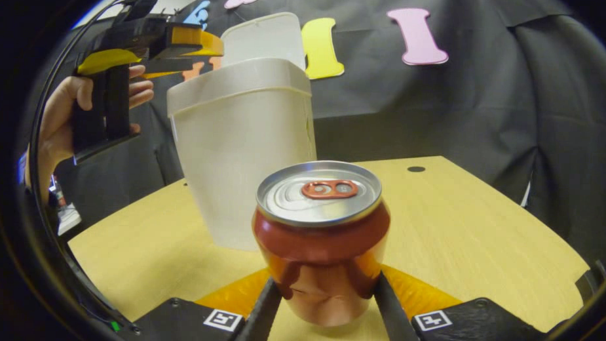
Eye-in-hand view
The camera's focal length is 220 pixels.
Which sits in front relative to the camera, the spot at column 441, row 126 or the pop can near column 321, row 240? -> the pop can near column 321, row 240
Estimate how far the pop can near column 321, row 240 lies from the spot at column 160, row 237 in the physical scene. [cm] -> 47.9 cm
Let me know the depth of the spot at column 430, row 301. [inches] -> 2.8 in
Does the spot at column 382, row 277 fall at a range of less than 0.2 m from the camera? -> yes
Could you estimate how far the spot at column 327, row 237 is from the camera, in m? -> 0.074 m
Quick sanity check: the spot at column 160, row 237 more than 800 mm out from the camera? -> no
